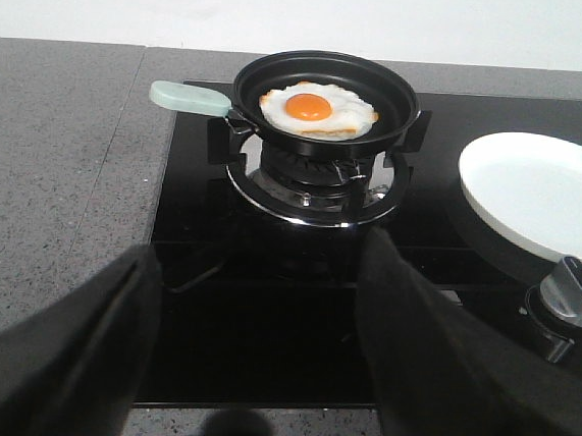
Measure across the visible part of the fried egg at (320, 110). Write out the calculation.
Actual span ~ 10.7 cm
Opposite edges: (258, 103), (377, 118)
Span in the image = sqrt((377 - 258)**2 + (118 - 103)**2) = 120 px
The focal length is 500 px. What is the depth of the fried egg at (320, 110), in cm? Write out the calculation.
Distance = focal length * actual span / span in the image = 500 * 10.7 / 120 = 44.6 cm
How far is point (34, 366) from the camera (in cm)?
6.8
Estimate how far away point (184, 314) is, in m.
0.35
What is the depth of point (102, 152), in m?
0.49
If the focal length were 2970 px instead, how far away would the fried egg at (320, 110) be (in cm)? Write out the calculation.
Distance = focal length * actual span / span in the image = 2970 * 10.7 / 120 = 264.8 cm
